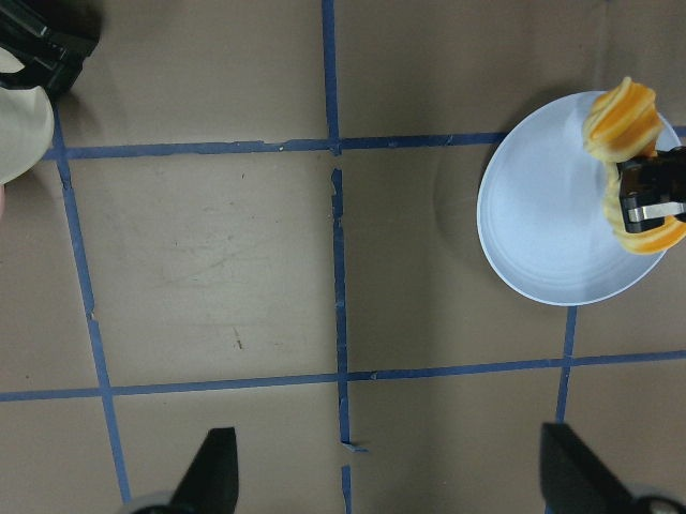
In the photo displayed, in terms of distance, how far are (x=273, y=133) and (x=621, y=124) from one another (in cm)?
29.0

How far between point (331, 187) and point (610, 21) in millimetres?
285

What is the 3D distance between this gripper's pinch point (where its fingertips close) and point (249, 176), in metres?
0.334

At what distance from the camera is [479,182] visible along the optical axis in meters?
0.468

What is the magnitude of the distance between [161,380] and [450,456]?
32.9 cm

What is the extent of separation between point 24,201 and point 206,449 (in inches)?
16.35

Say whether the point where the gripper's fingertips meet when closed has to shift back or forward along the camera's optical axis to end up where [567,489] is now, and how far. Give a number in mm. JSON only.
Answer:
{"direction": "back", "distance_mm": 33}

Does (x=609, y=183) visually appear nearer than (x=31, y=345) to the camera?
Yes

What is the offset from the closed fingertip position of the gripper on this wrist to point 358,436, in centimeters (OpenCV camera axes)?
(0.0, 14.0, 38.6)

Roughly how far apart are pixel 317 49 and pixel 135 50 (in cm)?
15.2

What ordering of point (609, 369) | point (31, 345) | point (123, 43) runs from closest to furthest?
1. point (123, 43)
2. point (31, 345)
3. point (609, 369)

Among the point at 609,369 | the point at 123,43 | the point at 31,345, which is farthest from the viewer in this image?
the point at 609,369

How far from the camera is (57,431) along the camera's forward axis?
0.517 m

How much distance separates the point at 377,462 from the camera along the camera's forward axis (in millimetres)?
559

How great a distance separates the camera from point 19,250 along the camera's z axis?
0.457 meters

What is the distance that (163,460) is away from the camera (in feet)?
1.764

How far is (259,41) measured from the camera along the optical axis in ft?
1.369

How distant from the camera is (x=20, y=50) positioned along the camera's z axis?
36.9cm

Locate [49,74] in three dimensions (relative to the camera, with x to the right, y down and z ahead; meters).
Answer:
(-0.237, -0.145, 0.392)

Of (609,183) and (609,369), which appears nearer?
(609,183)

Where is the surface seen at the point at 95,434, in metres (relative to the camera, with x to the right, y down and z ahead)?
(-0.266, 0.188, 0.522)

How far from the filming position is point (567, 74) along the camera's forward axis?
1.456 ft

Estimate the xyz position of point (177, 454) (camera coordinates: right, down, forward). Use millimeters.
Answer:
(-185, 215, 537)

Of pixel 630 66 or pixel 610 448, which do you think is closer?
pixel 630 66

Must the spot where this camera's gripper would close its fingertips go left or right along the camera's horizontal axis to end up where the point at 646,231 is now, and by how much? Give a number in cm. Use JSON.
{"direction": "right", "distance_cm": 22.5}

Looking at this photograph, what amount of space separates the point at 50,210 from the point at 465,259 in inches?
15.38

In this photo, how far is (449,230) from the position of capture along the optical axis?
0.481 metres
